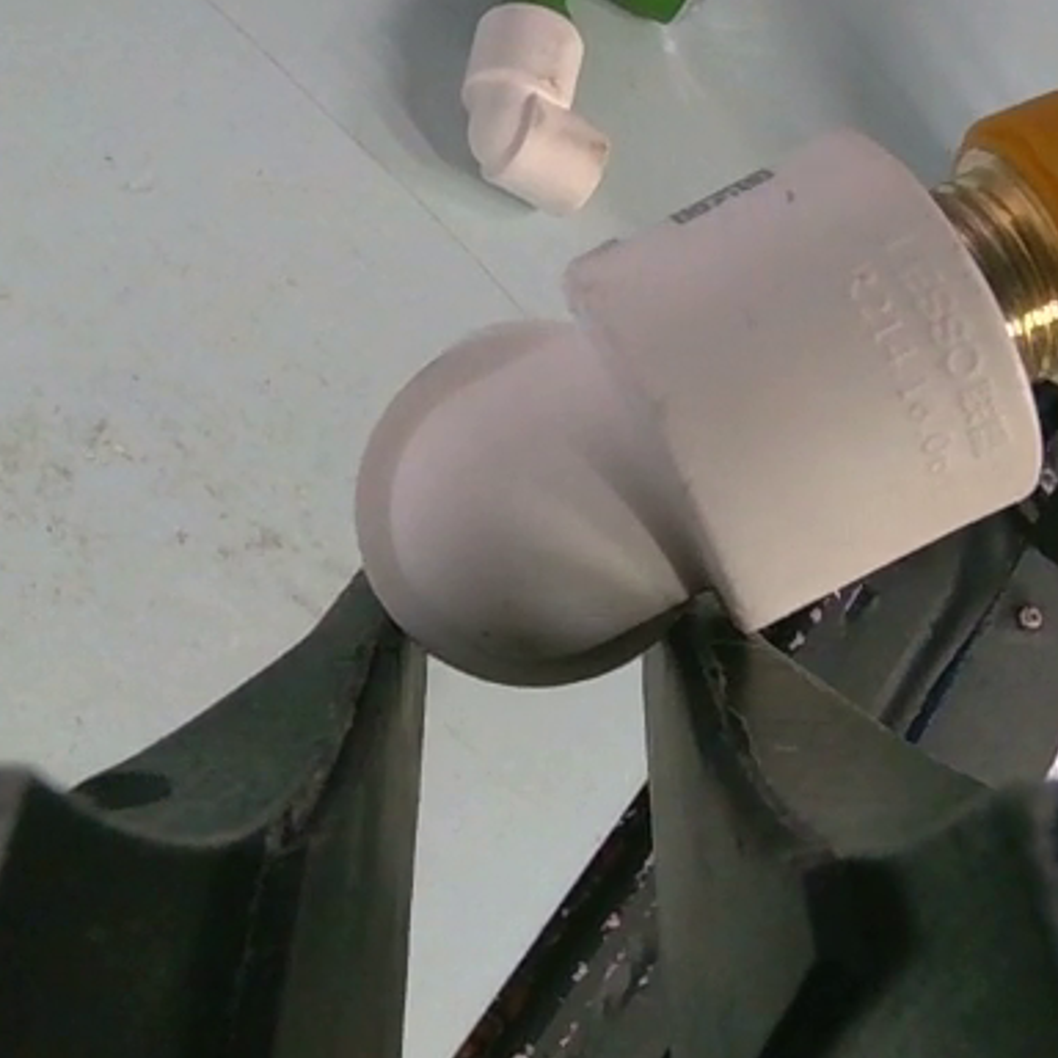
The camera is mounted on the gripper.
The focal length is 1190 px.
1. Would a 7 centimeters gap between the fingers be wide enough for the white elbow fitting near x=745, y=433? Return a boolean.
True
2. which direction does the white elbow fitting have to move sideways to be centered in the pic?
Left.
